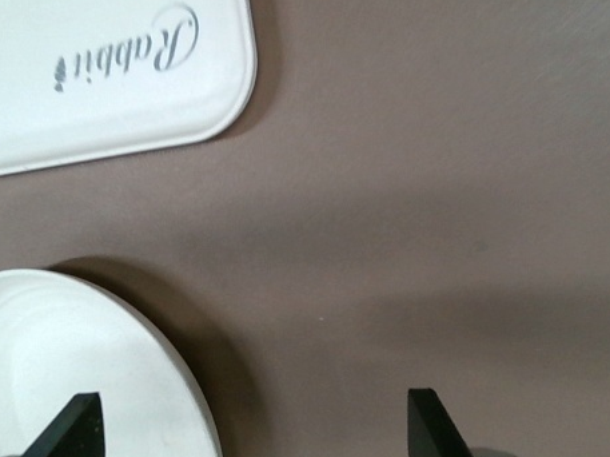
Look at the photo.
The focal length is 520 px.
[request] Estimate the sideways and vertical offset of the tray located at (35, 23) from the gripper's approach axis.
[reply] left by 11.3 cm, then up by 14.1 cm
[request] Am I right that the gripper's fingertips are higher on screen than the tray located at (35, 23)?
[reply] no
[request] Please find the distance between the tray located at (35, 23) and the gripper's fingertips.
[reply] 21.0 cm
